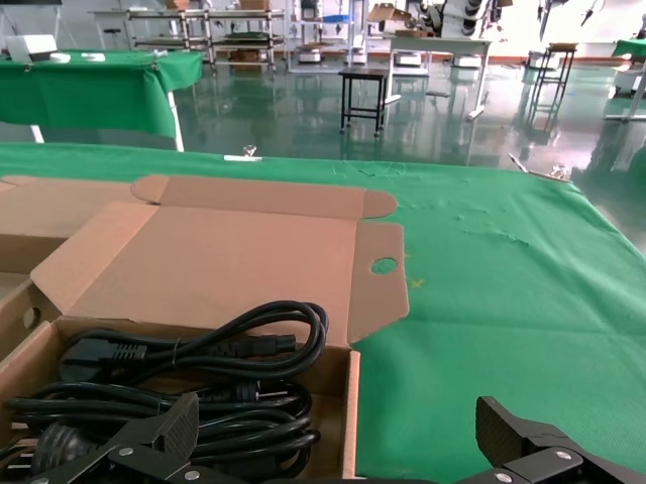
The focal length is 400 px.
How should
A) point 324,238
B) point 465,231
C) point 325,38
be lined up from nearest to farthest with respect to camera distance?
point 324,238 < point 465,231 < point 325,38

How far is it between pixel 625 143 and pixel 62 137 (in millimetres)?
3997

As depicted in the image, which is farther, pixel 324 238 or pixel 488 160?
pixel 488 160

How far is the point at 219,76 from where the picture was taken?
192.40 inches

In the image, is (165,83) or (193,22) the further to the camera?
(193,22)

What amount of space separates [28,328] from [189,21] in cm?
601.5

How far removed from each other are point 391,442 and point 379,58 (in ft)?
16.566

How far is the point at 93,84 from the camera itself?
183.6 centimetres

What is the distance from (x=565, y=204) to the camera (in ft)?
1.905

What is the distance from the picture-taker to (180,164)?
2.390 feet

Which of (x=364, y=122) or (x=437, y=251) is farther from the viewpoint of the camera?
(x=364, y=122)

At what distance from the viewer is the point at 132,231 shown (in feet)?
1.328

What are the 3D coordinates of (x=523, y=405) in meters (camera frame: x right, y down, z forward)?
(0.152, 0.124, 0.300)

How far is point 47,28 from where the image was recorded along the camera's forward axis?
518.0 cm

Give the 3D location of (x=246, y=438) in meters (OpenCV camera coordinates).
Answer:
(-0.045, 0.112, 0.227)

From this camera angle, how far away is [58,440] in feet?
0.734

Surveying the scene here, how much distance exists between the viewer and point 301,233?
403mm

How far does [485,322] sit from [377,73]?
8.260 ft

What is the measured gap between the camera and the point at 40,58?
1.943m

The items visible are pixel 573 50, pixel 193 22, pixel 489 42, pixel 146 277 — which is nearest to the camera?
pixel 146 277

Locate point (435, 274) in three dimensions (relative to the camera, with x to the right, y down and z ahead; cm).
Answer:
(12.3, 3.4, 44.0)

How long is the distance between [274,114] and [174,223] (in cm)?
324.0

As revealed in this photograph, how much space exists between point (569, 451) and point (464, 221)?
1.525 ft
